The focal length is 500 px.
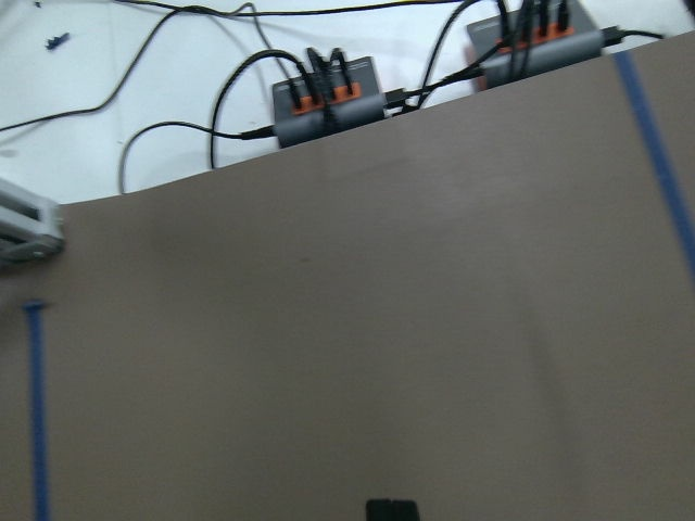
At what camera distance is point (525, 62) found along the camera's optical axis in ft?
1.20

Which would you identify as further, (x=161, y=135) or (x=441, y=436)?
(x=161, y=135)

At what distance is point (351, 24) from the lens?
46.6 centimetres

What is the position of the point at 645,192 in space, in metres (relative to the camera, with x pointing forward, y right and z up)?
(0.290, 0.171, 0.038)

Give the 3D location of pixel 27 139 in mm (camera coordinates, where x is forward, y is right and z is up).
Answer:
(502, -322, 120)

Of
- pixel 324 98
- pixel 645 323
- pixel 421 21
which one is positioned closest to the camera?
pixel 645 323

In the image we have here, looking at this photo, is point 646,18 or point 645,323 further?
point 646,18

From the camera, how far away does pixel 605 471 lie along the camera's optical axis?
26.1 cm

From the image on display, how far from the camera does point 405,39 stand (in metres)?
0.45

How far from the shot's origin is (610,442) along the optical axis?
264 millimetres

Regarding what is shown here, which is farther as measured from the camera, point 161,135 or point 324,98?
point 161,135

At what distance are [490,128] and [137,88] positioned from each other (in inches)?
14.03

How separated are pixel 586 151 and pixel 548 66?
103 millimetres

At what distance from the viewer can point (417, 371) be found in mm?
288

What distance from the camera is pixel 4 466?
311mm

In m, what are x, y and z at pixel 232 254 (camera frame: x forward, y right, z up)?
(0.323, -0.074, 0.003)

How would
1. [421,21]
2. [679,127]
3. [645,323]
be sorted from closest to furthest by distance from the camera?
[645,323] < [679,127] < [421,21]

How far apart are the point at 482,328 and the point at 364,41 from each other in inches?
11.81

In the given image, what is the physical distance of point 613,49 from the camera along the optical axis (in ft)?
1.29

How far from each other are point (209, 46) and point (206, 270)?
276 millimetres

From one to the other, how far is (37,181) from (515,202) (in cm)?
44.5

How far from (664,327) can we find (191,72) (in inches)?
17.50

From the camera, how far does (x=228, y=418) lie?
0.978ft
